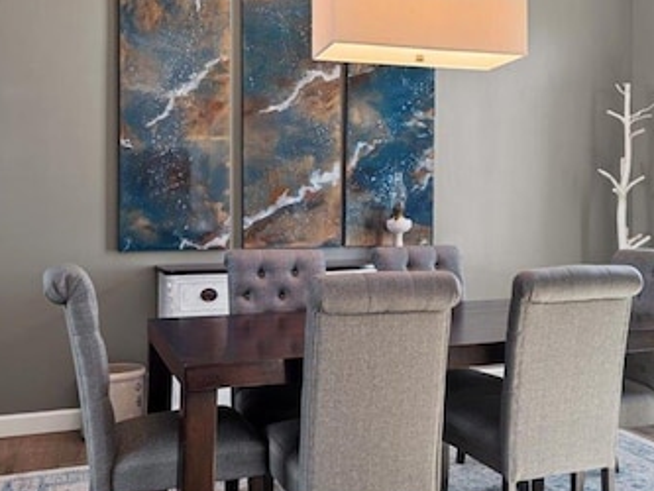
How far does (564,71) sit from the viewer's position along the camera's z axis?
5.19 metres

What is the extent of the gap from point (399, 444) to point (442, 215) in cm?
283

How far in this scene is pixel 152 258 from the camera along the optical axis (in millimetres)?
4343

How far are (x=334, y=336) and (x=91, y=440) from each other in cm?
77

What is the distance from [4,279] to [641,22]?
4.37 meters

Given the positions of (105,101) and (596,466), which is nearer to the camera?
(596,466)

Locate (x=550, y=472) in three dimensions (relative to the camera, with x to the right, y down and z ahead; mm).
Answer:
(710, 716, 2429)

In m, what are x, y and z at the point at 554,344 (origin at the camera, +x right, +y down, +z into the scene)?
(0.70, 0.31, 2.35)

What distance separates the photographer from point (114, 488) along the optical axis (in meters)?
2.31

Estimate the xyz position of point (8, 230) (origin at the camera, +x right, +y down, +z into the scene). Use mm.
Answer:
(-1616, -80, 4109)

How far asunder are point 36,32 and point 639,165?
3908 millimetres

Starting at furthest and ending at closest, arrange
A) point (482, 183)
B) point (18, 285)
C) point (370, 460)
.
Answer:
point (482, 183)
point (18, 285)
point (370, 460)

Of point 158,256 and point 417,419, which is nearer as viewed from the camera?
point 417,419

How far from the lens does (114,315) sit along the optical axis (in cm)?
430

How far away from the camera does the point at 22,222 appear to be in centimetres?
413

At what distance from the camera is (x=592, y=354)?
2406mm

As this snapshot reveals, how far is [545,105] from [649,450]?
8.01 feet

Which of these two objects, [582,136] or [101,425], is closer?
[101,425]

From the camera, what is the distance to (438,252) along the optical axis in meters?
3.70

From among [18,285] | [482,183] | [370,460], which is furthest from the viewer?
[482,183]

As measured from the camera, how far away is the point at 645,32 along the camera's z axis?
5.20 metres

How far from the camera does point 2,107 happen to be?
4.08 m

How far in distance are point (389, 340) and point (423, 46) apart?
1.26 m
